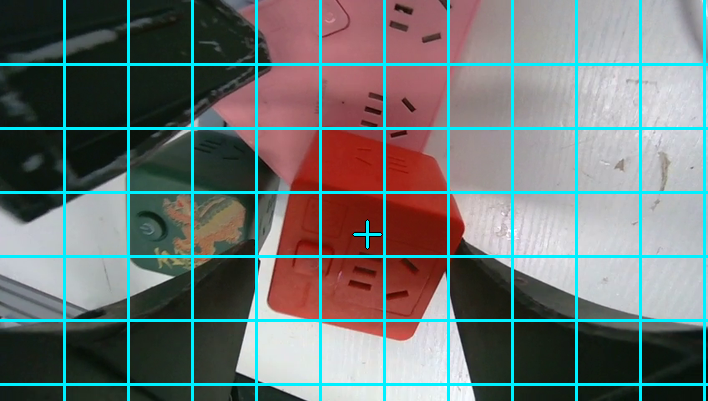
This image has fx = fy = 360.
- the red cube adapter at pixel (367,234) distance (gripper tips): 1.5 in
